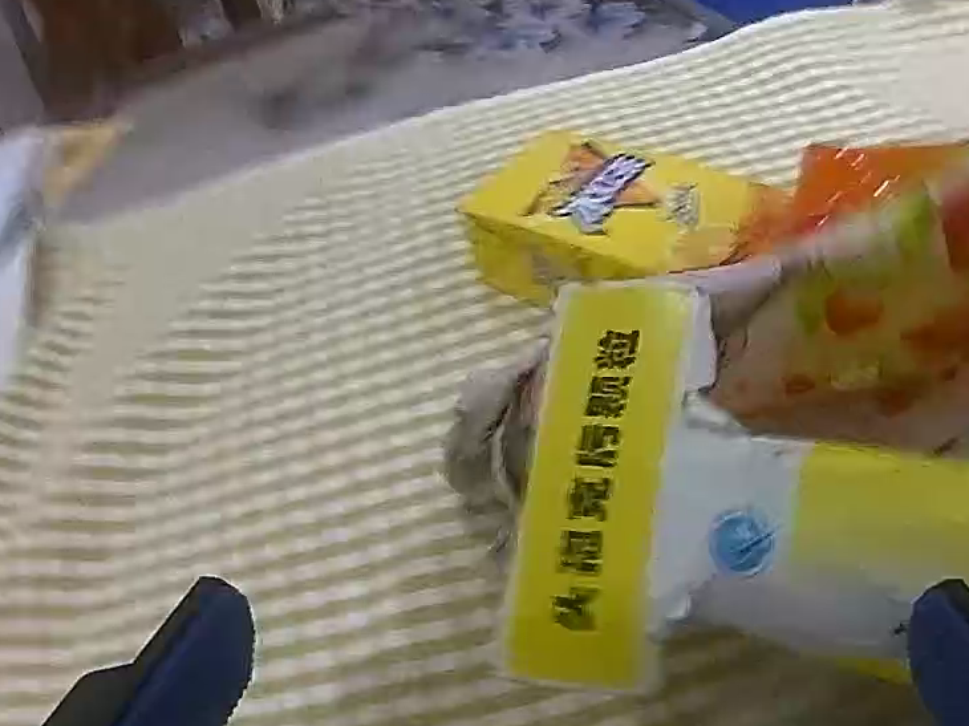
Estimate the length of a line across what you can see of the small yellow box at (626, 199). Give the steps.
True size ~ 9.6 cm
Edge pixels: (469, 236), (732, 175)
Apparent size = sqrt((732 - 469)**2 + (236 - 175)**2) = 270 px
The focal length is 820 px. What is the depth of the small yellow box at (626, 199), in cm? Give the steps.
Depth = focal length * true size / apparent size = 820 * 9.6 / 270 = 29.2 cm
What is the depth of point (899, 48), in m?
0.399
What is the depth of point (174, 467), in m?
0.270
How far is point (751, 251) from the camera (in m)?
0.234
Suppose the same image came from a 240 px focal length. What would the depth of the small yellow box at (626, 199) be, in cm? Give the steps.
Depth = focal length * true size / apparent size = 240 * 9.6 / 270 = 8.5 cm
